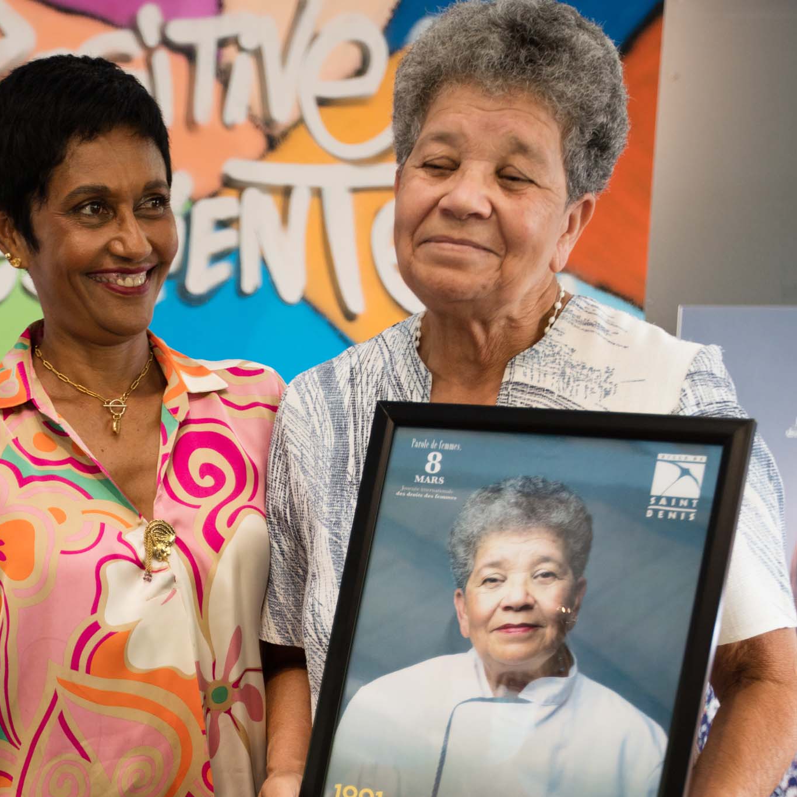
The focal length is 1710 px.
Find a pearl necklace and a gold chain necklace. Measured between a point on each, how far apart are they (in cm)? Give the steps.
Pearl necklace: at (545, 330), depth: about 128.4 cm
Gold chain necklace: at (106, 402), depth: about 151.0 cm
Gap across the image: about 34.5 cm
Depth gap = 151.0 - 128.4 = 22.6 cm
Straight-line distance = sqrt(gap across the image^2 + depth gap^2) = sqrt(34.5^2 + 22.6^2) = 41.2 cm
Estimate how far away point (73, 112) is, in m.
1.461
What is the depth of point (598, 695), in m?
1.129
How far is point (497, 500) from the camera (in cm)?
118.4
